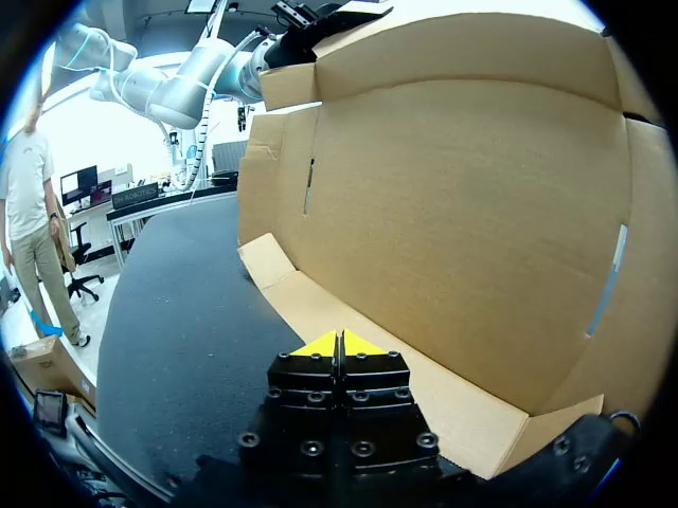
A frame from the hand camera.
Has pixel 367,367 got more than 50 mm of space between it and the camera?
Yes

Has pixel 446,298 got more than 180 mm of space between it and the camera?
No

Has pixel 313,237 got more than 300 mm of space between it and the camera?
No

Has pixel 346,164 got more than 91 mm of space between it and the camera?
Yes

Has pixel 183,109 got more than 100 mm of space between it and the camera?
Yes

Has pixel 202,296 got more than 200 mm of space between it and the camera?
No

